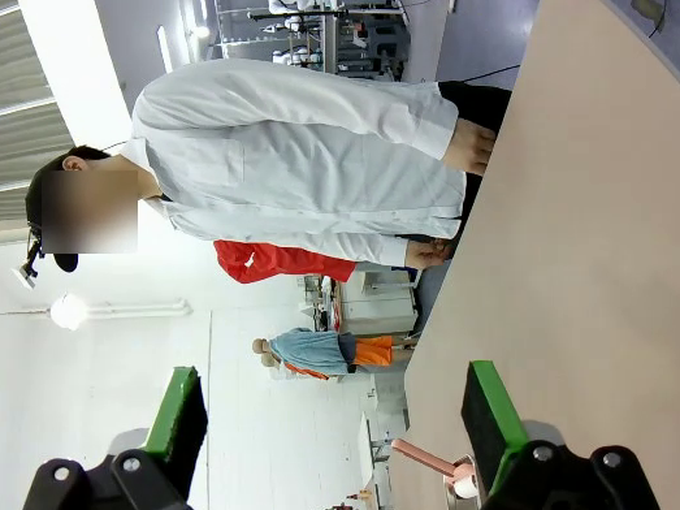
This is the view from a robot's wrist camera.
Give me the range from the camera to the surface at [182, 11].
3.703 m
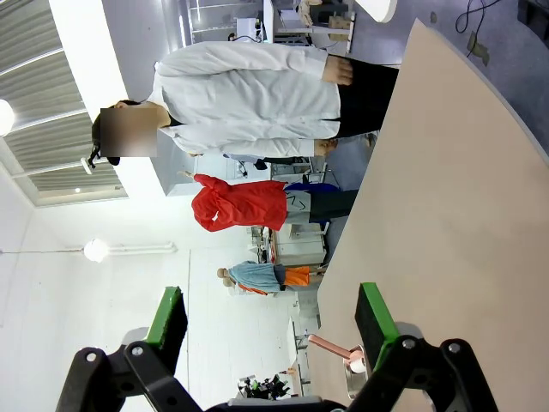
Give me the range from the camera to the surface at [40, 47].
2.401 m
